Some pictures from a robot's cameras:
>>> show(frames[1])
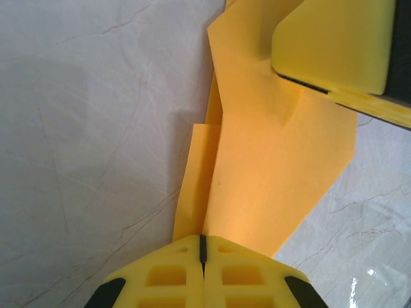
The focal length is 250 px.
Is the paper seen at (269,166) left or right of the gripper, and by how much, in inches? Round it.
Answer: right by 1
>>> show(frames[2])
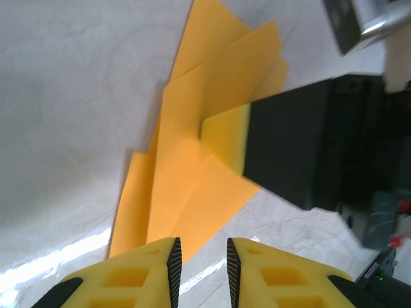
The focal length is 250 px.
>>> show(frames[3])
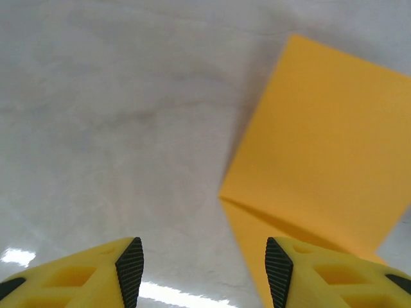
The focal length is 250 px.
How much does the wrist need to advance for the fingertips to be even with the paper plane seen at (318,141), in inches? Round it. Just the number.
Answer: 3
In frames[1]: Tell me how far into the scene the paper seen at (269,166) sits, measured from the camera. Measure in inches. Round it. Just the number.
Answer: 4
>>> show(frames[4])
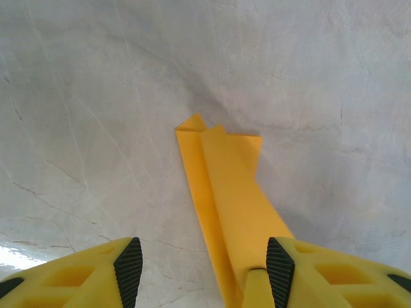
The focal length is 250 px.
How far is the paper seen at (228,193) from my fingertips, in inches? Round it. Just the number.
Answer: 3
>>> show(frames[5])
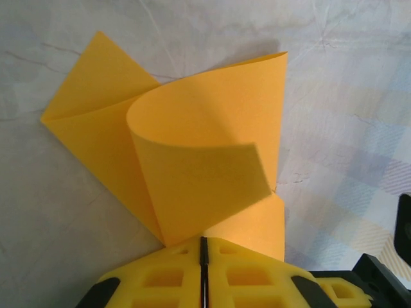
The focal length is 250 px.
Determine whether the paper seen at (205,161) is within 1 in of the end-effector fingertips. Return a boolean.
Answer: False
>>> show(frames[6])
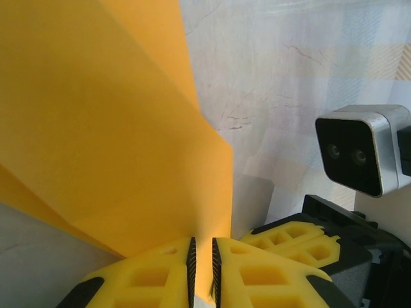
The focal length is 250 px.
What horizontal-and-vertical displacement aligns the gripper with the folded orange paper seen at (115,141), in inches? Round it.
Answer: left by 1, up by 2
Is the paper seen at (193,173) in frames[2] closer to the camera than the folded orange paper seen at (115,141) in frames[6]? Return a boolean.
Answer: False
